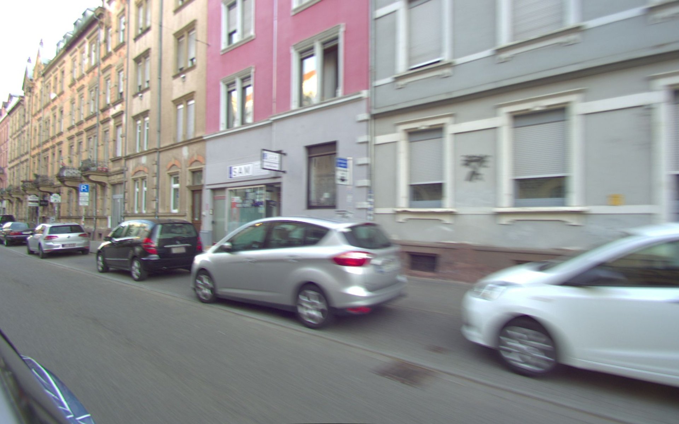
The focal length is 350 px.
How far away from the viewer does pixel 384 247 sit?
5263mm

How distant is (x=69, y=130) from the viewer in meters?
29.4

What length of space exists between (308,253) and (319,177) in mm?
7360

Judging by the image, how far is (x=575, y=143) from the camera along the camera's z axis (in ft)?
22.9

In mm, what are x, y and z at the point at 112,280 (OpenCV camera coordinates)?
(-5929, 1818, 9432)

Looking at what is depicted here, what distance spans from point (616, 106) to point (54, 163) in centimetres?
4027

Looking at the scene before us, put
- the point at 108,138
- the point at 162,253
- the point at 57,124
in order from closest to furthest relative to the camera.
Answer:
1. the point at 162,253
2. the point at 108,138
3. the point at 57,124

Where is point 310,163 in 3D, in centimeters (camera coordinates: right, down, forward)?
(-81, -154, 1185)

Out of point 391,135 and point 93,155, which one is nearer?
point 391,135

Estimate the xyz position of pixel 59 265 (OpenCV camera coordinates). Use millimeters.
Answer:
(-10025, 1953, 12866)

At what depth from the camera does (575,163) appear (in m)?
7.01

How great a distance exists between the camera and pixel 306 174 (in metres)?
11.8

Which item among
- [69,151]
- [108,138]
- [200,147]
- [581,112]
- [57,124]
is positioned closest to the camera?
[581,112]

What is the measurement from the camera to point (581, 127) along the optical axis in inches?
273

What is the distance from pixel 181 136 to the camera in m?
17.7

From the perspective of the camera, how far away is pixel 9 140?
4749cm

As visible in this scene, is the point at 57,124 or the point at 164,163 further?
the point at 57,124

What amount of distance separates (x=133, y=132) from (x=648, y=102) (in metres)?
22.8

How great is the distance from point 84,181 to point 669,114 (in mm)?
28621

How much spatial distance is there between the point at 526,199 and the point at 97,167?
89.1 feet

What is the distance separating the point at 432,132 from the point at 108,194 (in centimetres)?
2273

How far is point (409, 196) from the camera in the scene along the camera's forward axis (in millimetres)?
9533

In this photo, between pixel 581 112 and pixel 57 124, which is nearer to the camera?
pixel 581 112
